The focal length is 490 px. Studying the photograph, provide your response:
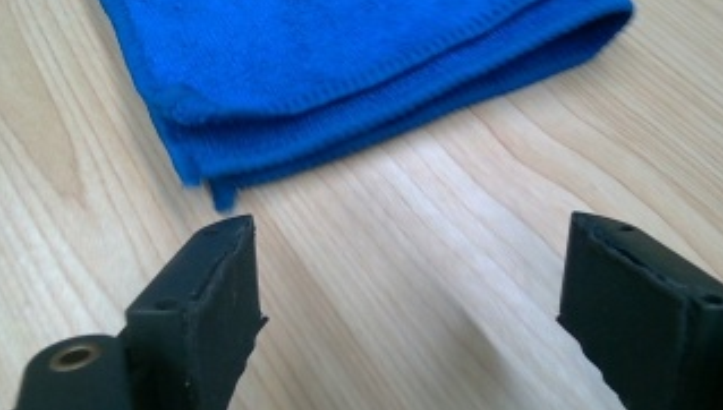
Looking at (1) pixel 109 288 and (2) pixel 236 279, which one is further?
(1) pixel 109 288

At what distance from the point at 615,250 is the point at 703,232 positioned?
85 millimetres

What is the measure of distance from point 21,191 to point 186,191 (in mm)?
43

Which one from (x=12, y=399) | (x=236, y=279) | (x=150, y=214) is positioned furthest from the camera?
(x=150, y=214)

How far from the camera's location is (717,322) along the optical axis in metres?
0.062

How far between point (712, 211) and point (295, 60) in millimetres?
132

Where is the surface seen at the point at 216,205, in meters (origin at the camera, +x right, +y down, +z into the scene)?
(-0.039, 0.000, 0.133)

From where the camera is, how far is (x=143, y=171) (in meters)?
0.137

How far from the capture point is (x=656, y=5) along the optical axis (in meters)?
0.180

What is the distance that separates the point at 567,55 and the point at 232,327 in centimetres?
13.8

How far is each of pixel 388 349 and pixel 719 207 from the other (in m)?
0.109

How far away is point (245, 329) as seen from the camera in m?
0.086

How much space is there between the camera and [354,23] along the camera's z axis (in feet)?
0.503

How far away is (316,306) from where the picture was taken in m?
0.125

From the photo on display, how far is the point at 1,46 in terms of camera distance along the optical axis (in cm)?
15.2

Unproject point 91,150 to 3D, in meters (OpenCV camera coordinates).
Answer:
(-0.076, -0.015, 0.139)

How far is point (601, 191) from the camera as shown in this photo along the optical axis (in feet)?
0.472

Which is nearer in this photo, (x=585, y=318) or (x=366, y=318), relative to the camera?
(x=585, y=318)

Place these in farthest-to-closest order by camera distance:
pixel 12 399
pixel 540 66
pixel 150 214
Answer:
1. pixel 540 66
2. pixel 150 214
3. pixel 12 399

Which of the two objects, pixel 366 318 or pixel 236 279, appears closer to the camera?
pixel 236 279

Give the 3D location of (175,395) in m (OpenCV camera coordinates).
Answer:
(-0.025, 0.025, 0.066)

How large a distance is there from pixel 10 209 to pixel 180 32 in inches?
2.69

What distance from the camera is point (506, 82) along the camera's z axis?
155 mm
